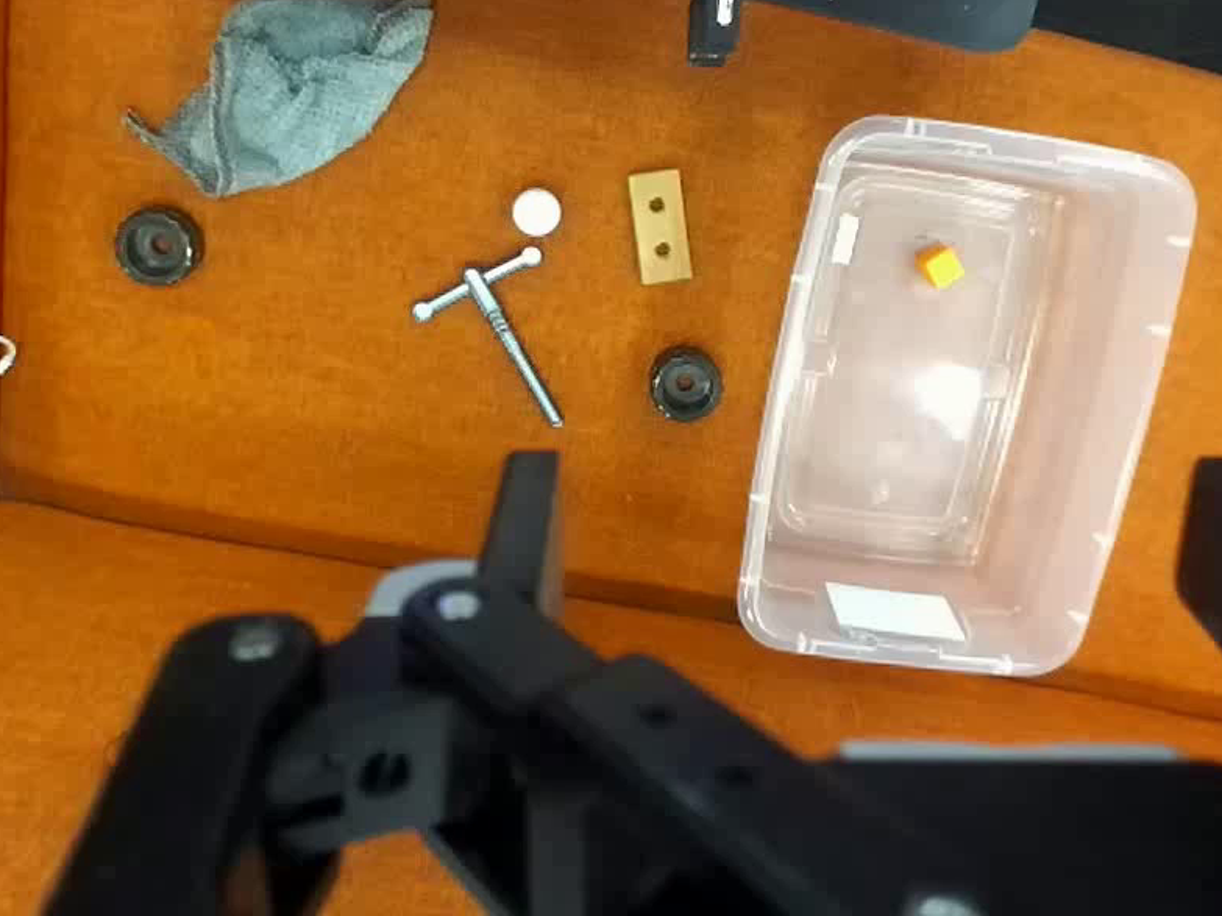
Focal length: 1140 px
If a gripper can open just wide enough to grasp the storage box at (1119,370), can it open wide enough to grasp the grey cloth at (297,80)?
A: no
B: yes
B
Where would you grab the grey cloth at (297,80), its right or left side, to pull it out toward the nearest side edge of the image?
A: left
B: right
A
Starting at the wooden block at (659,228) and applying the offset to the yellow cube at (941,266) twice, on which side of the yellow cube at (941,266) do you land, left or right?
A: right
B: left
A
